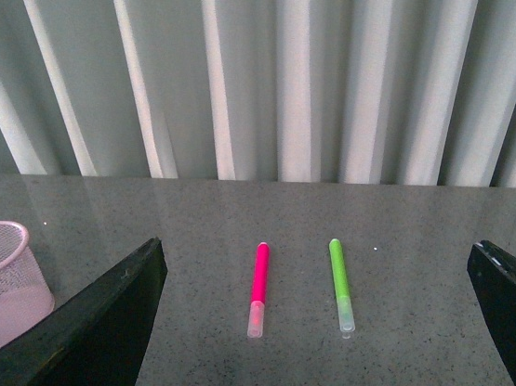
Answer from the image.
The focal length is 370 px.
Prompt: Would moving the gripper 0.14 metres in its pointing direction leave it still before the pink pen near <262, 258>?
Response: Yes

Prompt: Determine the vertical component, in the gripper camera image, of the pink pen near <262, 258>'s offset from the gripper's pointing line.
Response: Down 0.265 metres

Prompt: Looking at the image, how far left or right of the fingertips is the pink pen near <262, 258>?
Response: Left 0.031 metres

